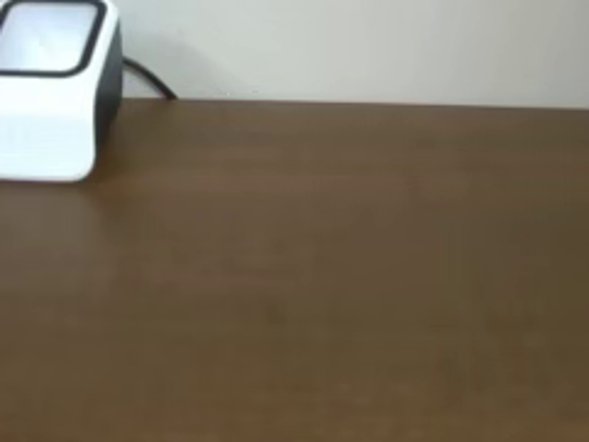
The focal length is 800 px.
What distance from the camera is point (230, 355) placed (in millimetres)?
367

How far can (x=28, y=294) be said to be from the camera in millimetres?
404

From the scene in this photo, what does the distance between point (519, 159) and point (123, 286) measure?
0.291 meters

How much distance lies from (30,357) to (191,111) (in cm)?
28.9

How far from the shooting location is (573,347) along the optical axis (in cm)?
38.1

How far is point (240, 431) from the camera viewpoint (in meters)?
0.327

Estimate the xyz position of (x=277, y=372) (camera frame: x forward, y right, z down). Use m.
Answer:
(0.358, -0.008, 0.068)

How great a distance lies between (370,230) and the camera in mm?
465

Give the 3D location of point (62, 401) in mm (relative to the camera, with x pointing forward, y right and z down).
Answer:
(339, -100, 77)

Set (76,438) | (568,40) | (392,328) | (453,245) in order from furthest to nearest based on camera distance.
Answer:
(568,40), (453,245), (392,328), (76,438)

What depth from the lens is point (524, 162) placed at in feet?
1.793

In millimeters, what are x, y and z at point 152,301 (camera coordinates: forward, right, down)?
(401, -72, 40)

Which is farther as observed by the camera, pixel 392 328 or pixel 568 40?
pixel 568 40

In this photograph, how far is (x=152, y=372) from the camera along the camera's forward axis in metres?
0.356

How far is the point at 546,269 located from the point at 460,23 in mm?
241

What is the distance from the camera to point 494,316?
39.9cm

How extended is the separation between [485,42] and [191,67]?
0.227 m

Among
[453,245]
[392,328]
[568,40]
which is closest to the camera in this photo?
[392,328]

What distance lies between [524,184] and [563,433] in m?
0.220

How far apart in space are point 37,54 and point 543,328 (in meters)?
0.346

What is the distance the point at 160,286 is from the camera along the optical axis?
411 mm

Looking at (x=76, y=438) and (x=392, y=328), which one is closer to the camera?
(x=76, y=438)

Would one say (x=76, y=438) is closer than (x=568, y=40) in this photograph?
Yes
